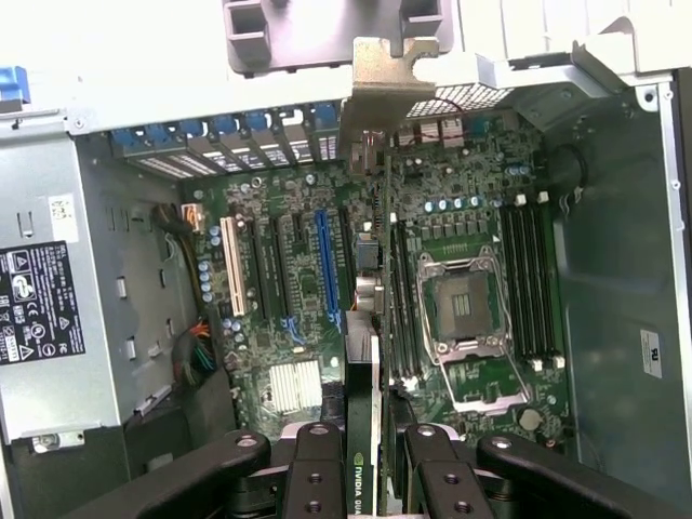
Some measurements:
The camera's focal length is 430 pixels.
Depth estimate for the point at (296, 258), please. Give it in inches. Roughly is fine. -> Its depth is about 15 inches.
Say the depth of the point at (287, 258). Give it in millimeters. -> Estimated at 383 millimeters.
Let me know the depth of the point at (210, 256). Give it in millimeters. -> I'd estimate 380 millimeters.
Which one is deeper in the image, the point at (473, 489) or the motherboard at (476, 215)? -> The motherboard at (476, 215) sits farther back.
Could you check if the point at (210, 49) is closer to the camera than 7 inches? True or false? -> false
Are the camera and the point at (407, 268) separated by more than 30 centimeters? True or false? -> true
